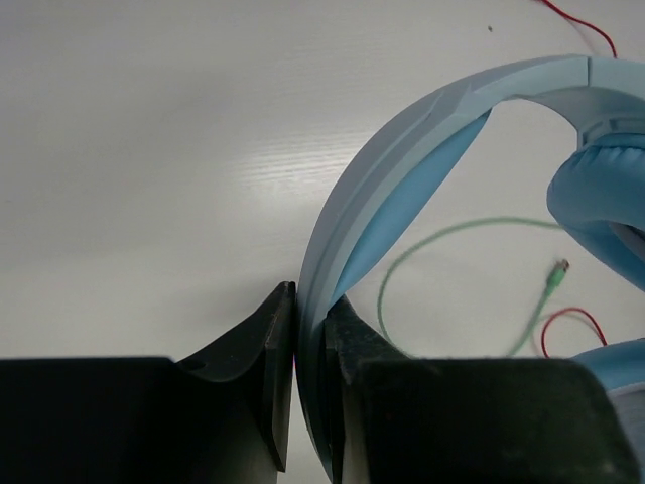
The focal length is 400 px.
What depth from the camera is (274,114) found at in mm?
351

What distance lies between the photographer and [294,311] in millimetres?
129

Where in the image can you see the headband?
[393, 151]

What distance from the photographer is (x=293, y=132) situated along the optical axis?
13.96 inches

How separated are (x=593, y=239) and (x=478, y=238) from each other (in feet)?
0.787

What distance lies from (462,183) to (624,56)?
0.278 metres

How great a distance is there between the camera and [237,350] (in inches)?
3.31

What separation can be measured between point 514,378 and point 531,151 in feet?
1.484

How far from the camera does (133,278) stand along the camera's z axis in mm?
313

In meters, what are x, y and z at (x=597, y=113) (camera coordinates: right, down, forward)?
(0.089, -0.044, 0.128)

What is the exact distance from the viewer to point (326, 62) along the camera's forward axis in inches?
14.47

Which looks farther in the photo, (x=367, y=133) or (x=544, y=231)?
(x=544, y=231)

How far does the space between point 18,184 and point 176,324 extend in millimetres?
160

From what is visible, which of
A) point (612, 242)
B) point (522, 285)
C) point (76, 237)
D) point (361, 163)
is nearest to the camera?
point (361, 163)

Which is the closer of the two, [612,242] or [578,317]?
[612,242]

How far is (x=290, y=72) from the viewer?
35.8 centimetres

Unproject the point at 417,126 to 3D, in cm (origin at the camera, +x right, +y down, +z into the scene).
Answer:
(2.7, -3.5, 11.4)

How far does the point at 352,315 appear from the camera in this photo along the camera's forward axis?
0.355 feet
